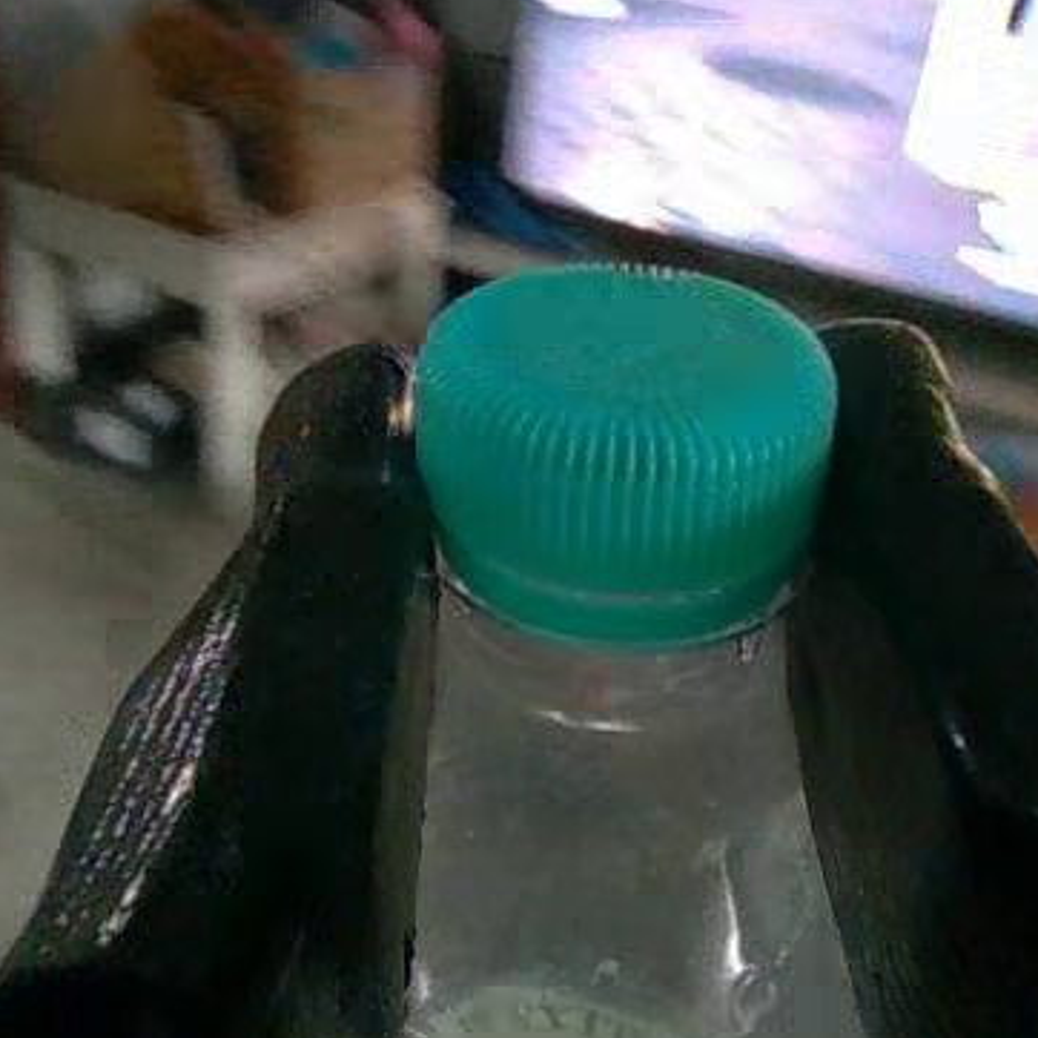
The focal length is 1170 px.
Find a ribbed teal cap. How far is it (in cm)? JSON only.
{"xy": [623, 420], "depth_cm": 7.3}
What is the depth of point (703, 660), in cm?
8.3
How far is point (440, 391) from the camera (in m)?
0.080
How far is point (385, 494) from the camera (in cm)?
7.6
